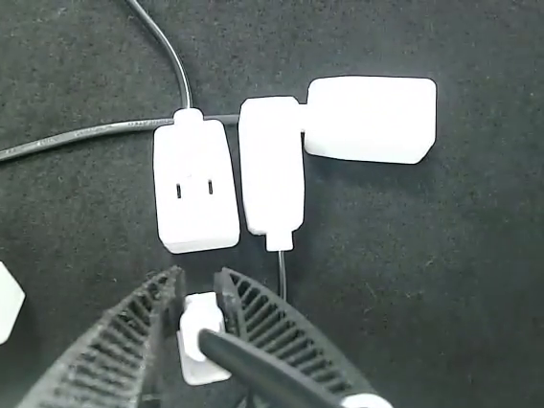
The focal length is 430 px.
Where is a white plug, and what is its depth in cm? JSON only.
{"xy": [197, 219], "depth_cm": 15.7}
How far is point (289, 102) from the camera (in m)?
0.160
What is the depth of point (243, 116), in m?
0.162
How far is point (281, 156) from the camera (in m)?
0.156
